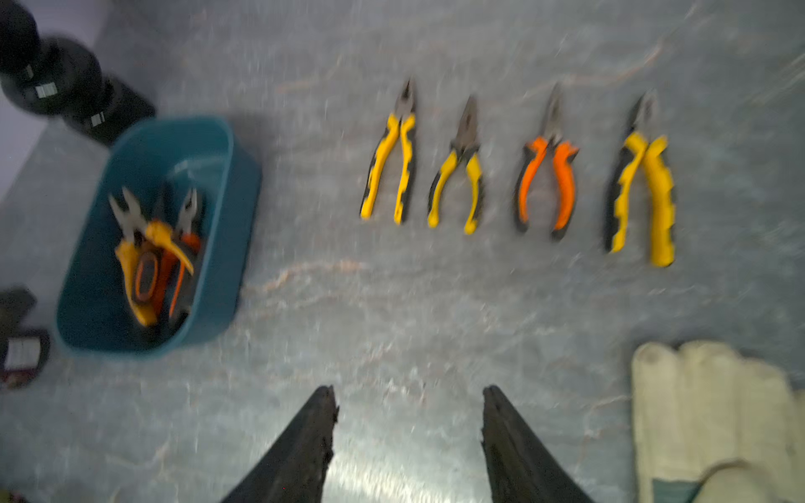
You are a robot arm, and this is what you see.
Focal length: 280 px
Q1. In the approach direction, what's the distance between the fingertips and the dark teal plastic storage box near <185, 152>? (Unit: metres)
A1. 0.313

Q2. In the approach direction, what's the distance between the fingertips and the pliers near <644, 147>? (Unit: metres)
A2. 0.236

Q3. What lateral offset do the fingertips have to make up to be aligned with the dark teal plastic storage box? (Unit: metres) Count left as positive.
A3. 0.288

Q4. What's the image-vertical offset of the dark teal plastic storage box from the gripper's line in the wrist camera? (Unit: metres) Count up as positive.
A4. 0.024

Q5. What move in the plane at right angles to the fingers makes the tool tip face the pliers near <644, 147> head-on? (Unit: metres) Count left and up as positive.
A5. -0.241, 0.042

